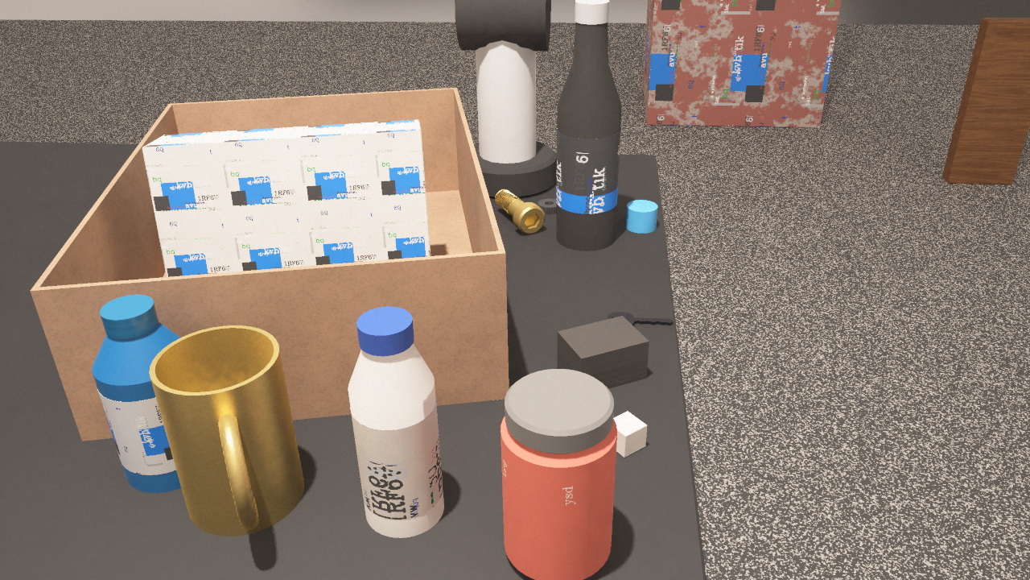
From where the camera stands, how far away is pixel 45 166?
3.453 feet

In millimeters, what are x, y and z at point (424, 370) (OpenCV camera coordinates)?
(-50, 45, 464)

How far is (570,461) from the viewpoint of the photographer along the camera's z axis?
1.372ft

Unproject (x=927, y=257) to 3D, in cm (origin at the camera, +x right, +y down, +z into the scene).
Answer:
(113.3, -9.0, 229.2)

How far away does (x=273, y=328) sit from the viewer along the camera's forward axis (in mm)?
559

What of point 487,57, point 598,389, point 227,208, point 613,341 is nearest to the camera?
point 598,389

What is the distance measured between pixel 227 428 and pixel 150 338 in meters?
0.10

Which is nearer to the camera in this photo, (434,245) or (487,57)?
(434,245)

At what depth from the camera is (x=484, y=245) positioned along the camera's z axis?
67.4cm

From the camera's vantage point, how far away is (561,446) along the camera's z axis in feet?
1.36

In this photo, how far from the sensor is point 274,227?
671 mm

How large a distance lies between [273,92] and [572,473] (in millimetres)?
3701

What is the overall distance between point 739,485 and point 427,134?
0.95 meters

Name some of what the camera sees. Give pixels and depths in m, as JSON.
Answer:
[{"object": "block", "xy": [604, 351], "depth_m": 0.607}, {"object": "cylinder", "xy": [641, 216], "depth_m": 0.846}]

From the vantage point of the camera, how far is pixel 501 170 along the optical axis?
0.92m

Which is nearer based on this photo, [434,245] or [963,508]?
[434,245]

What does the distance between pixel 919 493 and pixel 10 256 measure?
4.773ft

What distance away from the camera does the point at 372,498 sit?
488 millimetres
